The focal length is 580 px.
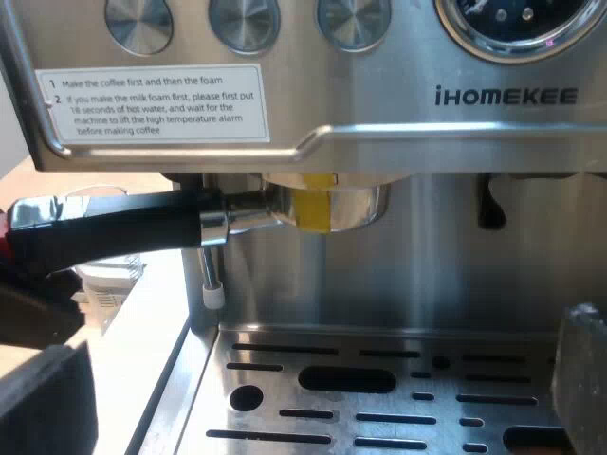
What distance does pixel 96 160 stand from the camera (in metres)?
0.195

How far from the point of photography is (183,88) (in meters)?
0.177

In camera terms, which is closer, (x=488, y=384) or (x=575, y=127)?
(x=575, y=127)

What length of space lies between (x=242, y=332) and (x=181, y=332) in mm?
43

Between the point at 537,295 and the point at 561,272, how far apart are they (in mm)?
20

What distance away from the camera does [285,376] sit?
340 mm

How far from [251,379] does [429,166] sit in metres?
0.202

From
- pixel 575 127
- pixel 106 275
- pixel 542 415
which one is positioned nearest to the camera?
pixel 575 127

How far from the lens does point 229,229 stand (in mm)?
266

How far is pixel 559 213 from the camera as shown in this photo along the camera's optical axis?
30.9 centimetres

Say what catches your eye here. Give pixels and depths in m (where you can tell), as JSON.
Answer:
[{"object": "metal holder", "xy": [328, 206], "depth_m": 0.247}, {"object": "clear container", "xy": [106, 274]}, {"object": "drip tray", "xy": [380, 388], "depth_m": 0.332}, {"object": "steam wand", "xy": [206, 270], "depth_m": 0.349}, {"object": "espresso machine", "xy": [408, 142], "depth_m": 0.179}]

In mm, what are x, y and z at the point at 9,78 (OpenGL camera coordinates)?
(-93, 49, -181)

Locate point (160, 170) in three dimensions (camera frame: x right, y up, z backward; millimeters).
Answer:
(-51, 23, -194)

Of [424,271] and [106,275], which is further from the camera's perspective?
[106,275]

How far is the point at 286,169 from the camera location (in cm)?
18.9

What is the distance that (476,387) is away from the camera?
1.070 feet

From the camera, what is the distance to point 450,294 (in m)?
0.347

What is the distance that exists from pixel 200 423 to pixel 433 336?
148mm
